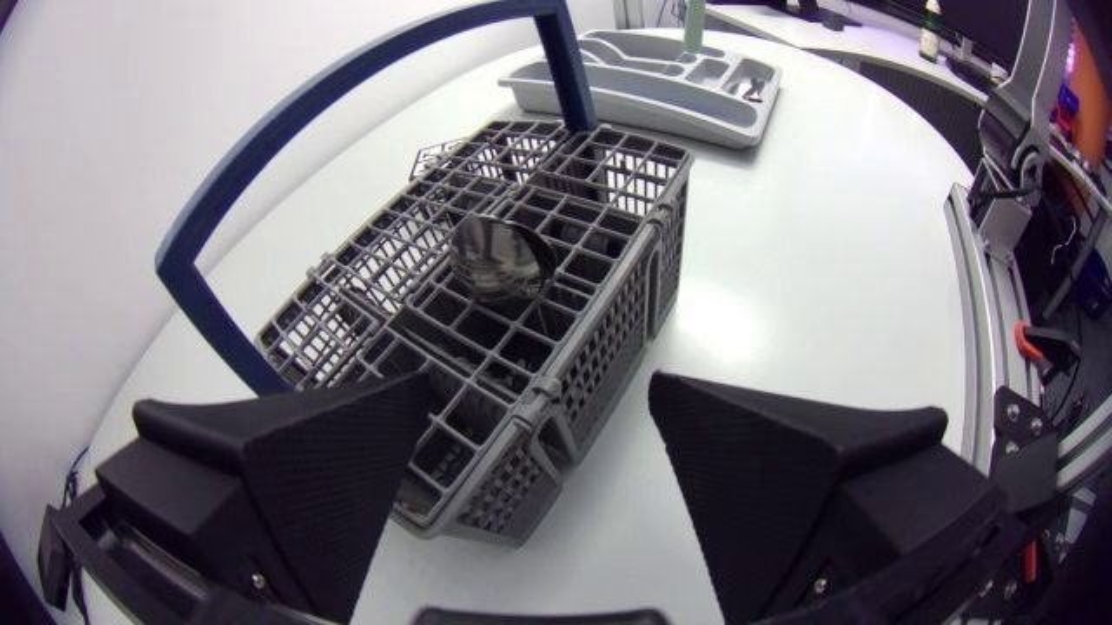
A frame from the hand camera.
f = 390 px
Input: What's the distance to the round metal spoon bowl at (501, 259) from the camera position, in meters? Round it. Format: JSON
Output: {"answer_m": 0.14}
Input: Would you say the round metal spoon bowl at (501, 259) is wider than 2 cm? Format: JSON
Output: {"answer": true}
